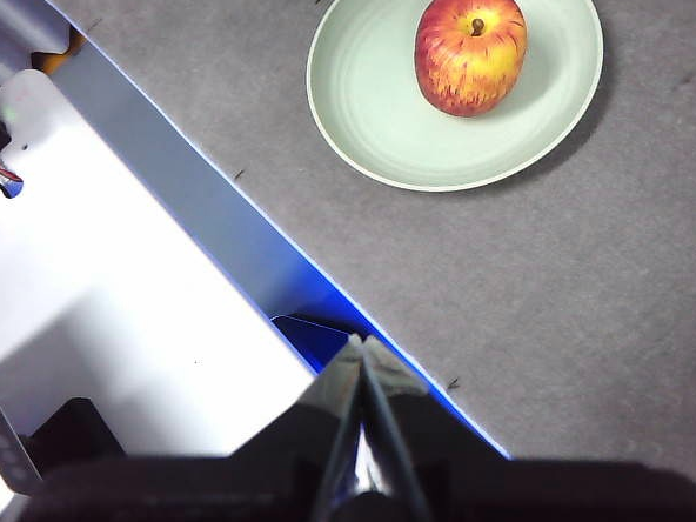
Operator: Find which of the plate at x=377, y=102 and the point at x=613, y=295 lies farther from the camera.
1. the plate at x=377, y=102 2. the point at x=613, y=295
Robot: 1
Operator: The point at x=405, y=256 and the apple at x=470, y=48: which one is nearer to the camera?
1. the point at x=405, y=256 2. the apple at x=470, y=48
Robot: 2
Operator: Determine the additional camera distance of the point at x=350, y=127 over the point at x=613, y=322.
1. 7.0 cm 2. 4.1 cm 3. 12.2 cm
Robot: 1
